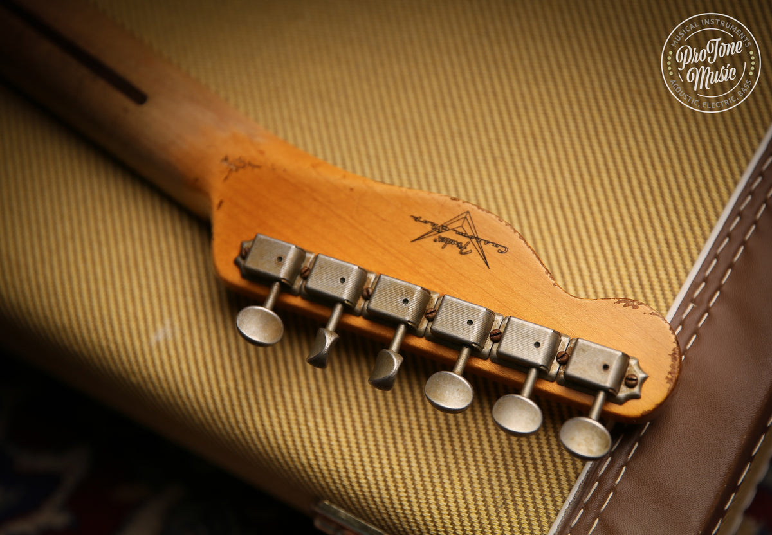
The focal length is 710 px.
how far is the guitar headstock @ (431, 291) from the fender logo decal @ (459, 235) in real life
~0.9 inches.
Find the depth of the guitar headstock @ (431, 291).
~9.9 inches.
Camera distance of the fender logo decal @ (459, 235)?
~10.1 inches.
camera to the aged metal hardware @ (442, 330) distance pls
~9.3 inches.
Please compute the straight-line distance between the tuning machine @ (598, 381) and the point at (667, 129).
~4.4 inches.
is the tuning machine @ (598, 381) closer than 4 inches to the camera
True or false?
False.
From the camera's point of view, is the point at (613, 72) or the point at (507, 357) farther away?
The point at (613, 72).
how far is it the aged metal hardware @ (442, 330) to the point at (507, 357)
~0.9 inches.
